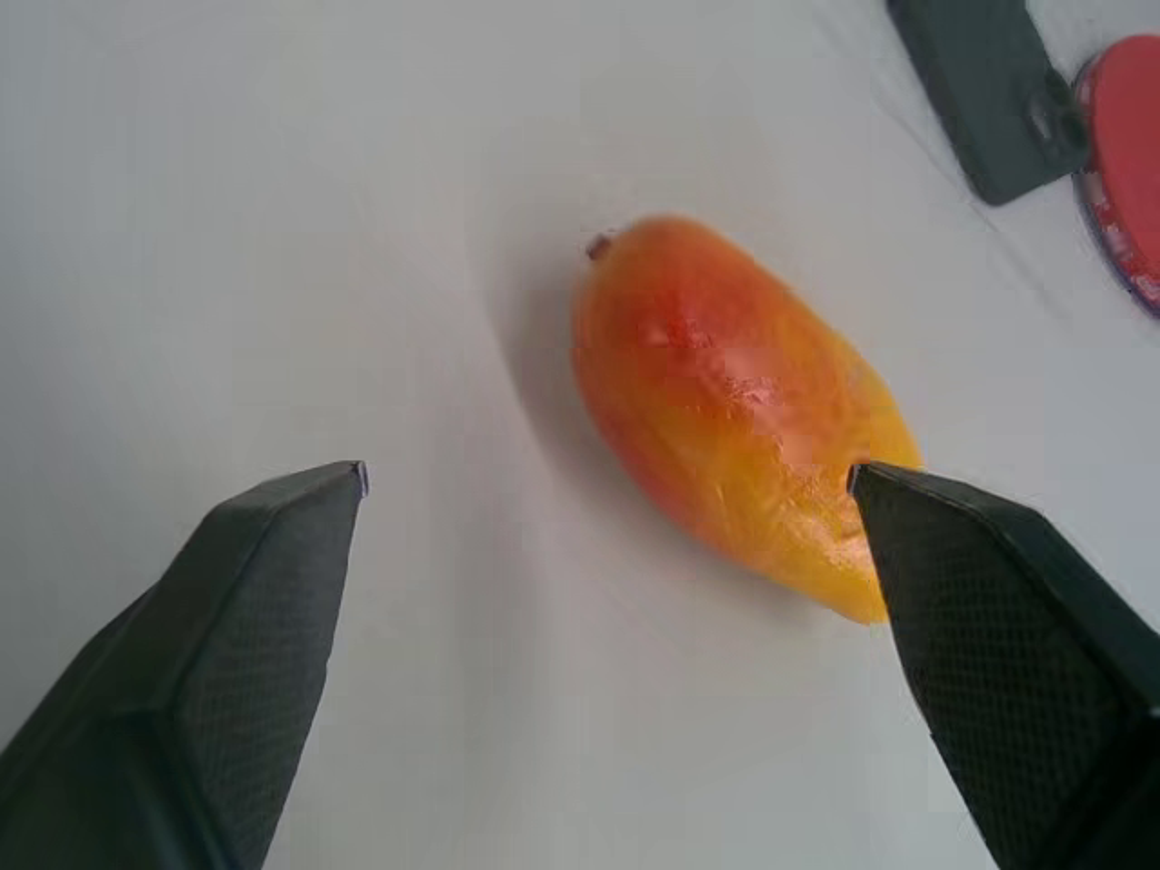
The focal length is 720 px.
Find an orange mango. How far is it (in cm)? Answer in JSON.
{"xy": [738, 408], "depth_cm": 14.9}
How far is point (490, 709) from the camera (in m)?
0.167
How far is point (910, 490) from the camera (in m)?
0.085
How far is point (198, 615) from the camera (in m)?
0.060
